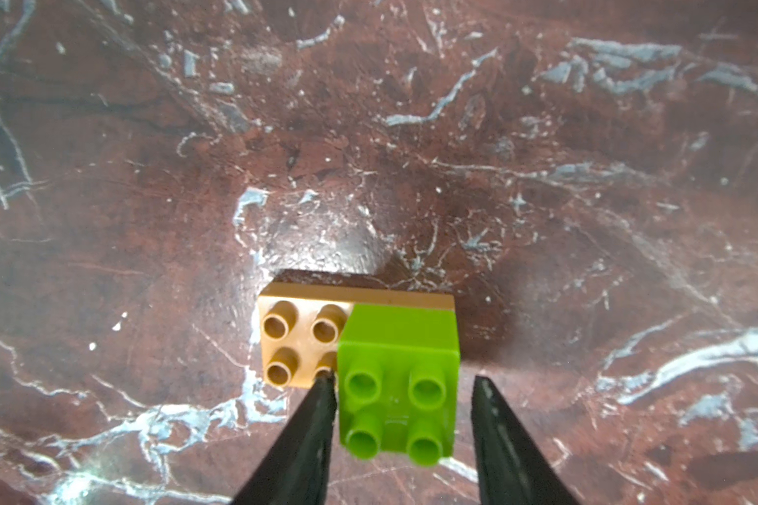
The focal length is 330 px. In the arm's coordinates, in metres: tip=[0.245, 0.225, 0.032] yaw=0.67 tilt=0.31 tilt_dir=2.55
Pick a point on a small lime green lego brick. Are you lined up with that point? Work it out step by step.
Small lime green lego brick: at (399, 374)
Spot straight below the gripper: (403, 393)
Offset right in the picture ≈ -0.001 m
Offset up in the picture ≈ 0.011 m
Picture right, in the arm's axes = (cos(yaw), sin(yaw)) = (cos(0.67), sin(0.67)) = (0.784, 0.621)
Picture up, in the arm's axes = (-sin(yaw), cos(yaw)) = (-0.621, 0.784)
Move = offset right × picture right + offset up × picture up = -0.001 × (0.784, 0.621) + 0.011 × (-0.621, 0.784) = (-0.008, 0.008) m
Target = tip + move = (0.245, 0.225) + (-0.008, 0.008) = (0.237, 0.233) m
Distance to move = √((-0.008)² + 0.008²) = 0.011 m
Lined up (within 0.02 m)? 0.011 < 0.02, so yes
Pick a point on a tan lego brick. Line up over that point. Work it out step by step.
Tan lego brick: at (293, 338)
Spot straight below the gripper: (403, 393)
Offset right in the picture ≈ -0.038 m
Offset up in the picture ≈ 0.007 m
Picture right, in the arm's axes = (cos(yaw), sin(yaw)) = (cos(0.67), sin(0.67)) = (0.784, 0.621)
Picture up, in the arm's axes = (-sin(yaw), cos(yaw)) = (-0.621, 0.784)
Move = offset right × picture right + offset up × picture up = -0.038 × (0.784, 0.621) + 0.007 × (-0.621, 0.784) = (-0.034, -0.018) m
Target = tip + move = (0.245, 0.225) + (-0.034, -0.018) = (0.211, 0.207) m
Distance to move = √((-0.034)² + (-0.018)²) = 0.038 m
Lined up before the move (within 0.02 m)? 0.038 ≥ 0.02, so no
